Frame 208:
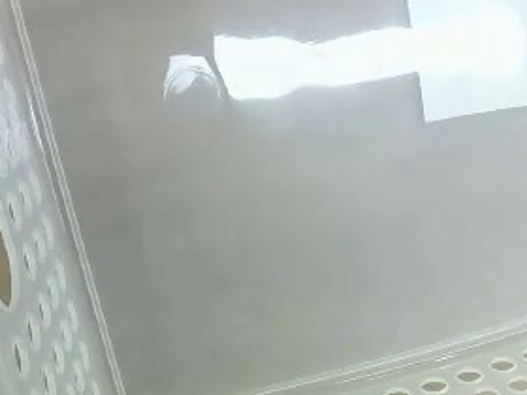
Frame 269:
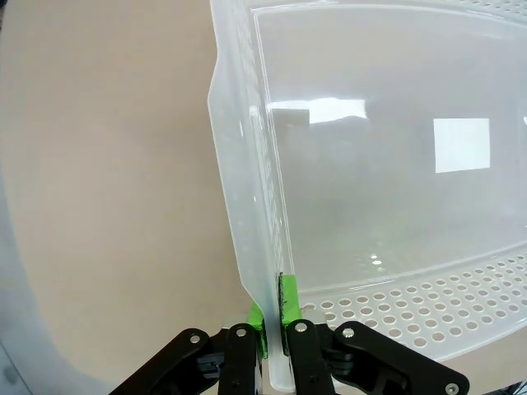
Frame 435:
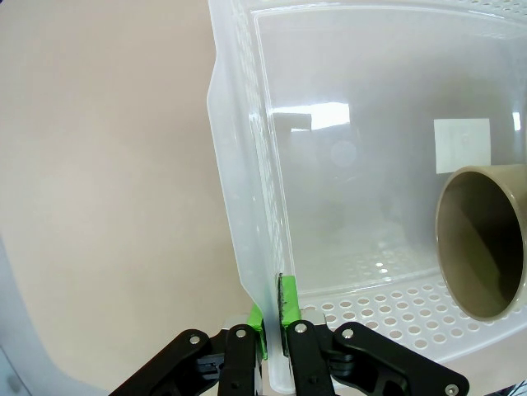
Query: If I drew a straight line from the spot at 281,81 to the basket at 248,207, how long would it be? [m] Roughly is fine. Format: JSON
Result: {"result_m": 0.12}
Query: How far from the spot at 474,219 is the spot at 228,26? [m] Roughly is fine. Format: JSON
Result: {"result_m": 0.20}
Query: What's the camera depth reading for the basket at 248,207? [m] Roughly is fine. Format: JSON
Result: {"result_m": 0.10}
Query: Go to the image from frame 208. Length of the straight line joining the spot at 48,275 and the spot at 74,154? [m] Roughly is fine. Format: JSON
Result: {"result_m": 0.03}
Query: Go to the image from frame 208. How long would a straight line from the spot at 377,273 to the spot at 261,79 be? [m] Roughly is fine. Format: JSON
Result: {"result_m": 0.07}
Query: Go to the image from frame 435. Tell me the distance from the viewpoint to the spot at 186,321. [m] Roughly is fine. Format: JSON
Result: {"result_m": 0.26}
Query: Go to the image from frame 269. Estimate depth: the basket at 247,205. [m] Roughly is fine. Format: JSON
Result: {"result_m": 0.11}
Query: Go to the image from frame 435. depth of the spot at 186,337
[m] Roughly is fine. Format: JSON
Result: {"result_m": 0.09}
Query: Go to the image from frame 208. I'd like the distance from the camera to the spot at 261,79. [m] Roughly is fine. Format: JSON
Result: {"result_m": 0.18}
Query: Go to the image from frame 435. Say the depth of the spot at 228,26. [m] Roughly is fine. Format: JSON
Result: {"result_m": 0.10}
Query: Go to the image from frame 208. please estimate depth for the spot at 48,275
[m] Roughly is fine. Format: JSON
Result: {"result_m": 0.16}
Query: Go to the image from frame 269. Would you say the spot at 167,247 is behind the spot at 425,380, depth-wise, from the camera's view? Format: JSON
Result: {"result": true}
